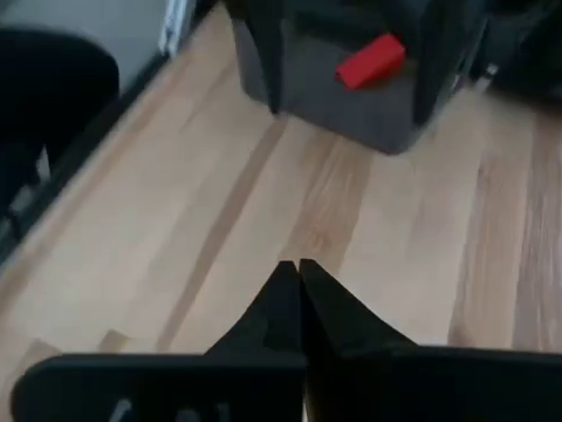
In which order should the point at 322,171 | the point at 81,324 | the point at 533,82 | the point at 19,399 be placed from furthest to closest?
the point at 533,82 > the point at 322,171 > the point at 81,324 > the point at 19,399

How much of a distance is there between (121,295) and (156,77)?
0.714 ft

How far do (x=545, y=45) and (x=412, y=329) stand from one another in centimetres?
30.6

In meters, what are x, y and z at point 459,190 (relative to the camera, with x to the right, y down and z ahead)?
(0.151, -0.017, 0.335)

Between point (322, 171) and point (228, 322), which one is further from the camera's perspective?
point (322, 171)

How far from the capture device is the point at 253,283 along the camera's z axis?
0.277 m

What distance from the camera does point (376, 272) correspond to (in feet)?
0.956

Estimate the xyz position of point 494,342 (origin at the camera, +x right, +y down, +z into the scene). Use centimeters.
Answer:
(14.8, 9.2, 27.4)

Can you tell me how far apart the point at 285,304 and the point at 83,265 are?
243mm

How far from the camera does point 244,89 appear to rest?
1.210 feet

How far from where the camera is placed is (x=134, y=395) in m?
0.035

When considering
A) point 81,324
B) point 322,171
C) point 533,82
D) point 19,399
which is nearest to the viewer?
point 19,399

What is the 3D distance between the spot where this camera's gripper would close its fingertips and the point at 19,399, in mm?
80

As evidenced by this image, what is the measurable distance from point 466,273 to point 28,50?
0.452 meters

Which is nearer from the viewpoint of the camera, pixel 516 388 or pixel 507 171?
pixel 516 388

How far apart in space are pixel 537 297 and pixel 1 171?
43.6 centimetres

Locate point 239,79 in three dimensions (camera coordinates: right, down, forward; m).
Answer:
(-0.042, -0.130, 0.375)

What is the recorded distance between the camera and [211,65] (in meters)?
0.382

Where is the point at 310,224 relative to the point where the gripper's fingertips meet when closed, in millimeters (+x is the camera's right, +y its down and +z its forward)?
(20, -9, 196)

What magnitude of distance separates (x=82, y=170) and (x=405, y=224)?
0.270 m

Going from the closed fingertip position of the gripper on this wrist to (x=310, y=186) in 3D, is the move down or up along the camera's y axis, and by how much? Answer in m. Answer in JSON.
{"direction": "up", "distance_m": 0.039}

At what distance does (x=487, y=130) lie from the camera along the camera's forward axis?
37.2cm

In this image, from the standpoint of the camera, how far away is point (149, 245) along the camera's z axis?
28.3 centimetres

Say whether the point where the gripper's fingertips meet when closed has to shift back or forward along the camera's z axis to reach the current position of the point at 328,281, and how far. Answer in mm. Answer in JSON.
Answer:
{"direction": "back", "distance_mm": 18}

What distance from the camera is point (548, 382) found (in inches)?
1.45

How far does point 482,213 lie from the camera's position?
1.070 ft

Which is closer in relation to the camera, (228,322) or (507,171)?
(228,322)
